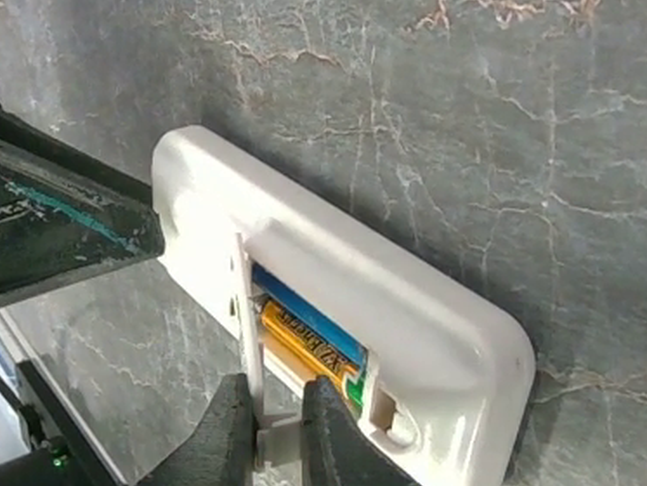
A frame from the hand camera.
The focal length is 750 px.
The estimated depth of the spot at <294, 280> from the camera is 6.5 inches.
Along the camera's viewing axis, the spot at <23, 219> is 7.8 inches out.
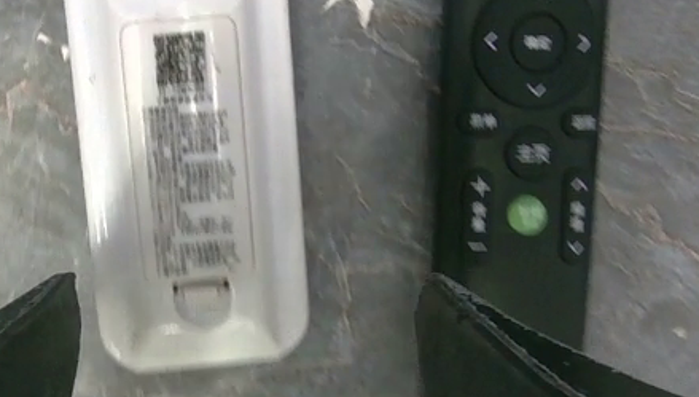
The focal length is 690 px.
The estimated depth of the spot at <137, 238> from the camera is 5.8 inches.
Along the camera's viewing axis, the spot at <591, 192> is 6.8 inches out.
